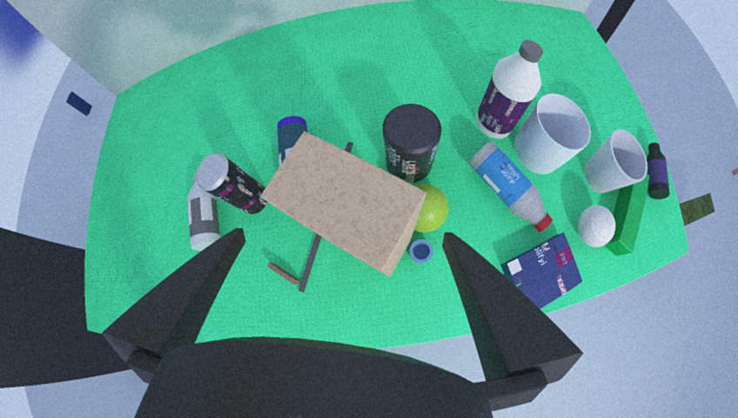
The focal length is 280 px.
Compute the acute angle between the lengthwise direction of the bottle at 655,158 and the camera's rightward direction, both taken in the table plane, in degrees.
about 74 degrees
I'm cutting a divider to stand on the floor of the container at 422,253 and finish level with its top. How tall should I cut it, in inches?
about 0.7 in
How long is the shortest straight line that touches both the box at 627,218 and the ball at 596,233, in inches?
about 0.6 in
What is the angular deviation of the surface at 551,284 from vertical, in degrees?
about 90 degrees
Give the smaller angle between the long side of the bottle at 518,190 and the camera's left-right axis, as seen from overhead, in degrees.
about 51 degrees
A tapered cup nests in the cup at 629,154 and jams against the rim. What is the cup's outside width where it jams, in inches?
about 3.3 in
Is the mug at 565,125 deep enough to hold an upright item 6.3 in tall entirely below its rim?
no
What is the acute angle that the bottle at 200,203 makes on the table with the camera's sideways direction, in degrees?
about 75 degrees
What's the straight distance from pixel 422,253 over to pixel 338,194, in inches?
about 9.7 in
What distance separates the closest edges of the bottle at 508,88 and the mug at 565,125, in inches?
about 0.3 in
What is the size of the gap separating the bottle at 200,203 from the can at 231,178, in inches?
about 1.6 in
